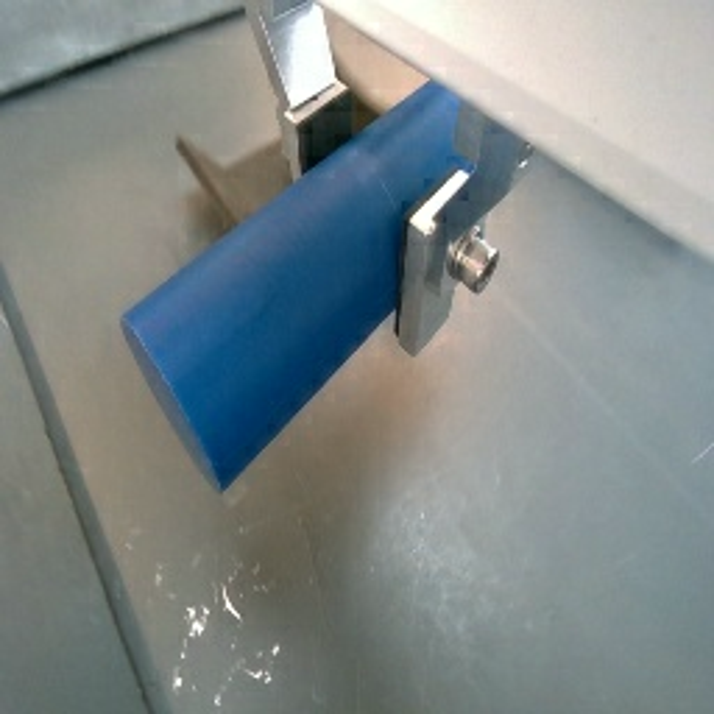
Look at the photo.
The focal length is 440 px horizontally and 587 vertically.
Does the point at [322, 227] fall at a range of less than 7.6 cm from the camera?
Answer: no
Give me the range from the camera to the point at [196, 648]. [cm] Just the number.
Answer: 19
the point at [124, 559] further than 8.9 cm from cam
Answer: yes
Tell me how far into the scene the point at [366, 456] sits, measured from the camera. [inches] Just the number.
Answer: 9
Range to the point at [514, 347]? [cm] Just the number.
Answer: 26
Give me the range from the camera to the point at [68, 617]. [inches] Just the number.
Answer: 7
